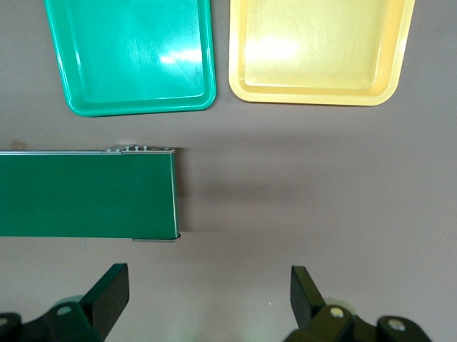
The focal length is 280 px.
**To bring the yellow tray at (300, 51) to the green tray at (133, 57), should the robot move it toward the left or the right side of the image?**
left

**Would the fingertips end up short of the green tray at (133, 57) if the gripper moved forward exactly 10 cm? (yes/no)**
Yes

